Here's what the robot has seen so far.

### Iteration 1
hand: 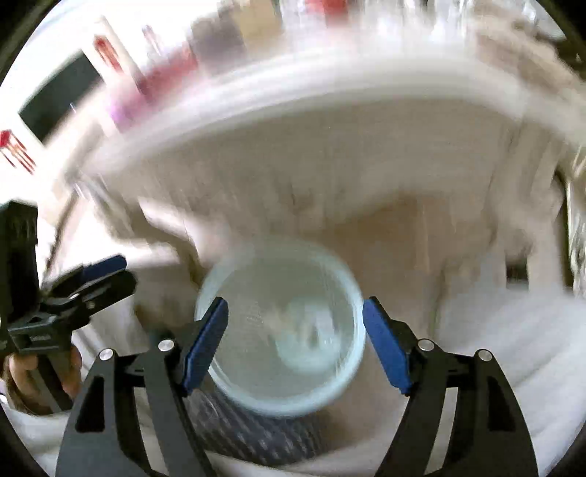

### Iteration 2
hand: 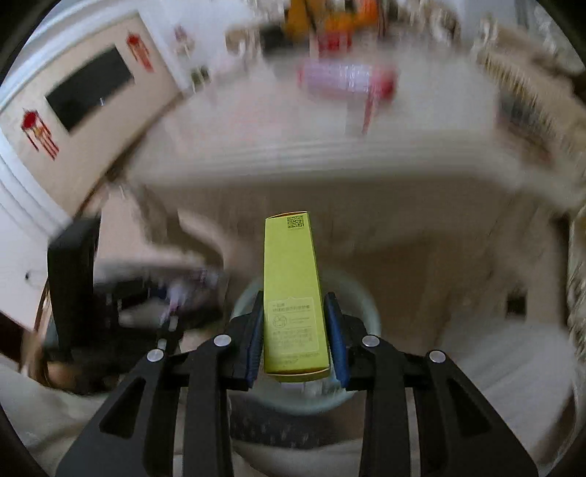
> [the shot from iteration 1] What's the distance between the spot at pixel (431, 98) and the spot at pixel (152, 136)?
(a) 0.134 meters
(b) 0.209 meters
(b) 0.209 meters
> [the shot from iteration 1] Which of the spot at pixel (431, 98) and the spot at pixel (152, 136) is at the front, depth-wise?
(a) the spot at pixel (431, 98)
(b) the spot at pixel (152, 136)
(a) the spot at pixel (431, 98)
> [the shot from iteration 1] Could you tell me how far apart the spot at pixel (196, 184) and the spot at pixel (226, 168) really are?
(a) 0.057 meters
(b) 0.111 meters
(a) 0.057 meters
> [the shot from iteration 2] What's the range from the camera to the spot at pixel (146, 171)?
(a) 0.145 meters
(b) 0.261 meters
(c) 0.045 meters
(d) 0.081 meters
(b) 0.261 meters
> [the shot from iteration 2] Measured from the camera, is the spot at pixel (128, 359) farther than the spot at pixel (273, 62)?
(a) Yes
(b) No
(b) No
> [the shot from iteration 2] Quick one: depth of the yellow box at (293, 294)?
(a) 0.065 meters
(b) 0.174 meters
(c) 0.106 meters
(c) 0.106 meters
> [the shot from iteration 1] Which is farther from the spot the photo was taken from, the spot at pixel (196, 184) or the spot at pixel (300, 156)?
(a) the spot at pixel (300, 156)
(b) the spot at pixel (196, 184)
(b) the spot at pixel (196, 184)
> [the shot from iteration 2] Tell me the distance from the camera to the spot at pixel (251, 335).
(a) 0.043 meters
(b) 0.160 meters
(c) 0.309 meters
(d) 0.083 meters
(d) 0.083 meters
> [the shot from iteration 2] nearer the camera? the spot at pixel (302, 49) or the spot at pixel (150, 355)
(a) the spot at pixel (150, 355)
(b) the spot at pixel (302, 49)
(a) the spot at pixel (150, 355)
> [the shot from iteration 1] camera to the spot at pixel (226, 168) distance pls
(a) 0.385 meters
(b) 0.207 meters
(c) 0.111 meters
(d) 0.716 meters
(b) 0.207 meters
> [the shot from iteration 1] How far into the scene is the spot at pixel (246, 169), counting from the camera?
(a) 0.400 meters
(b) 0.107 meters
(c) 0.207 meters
(c) 0.207 meters
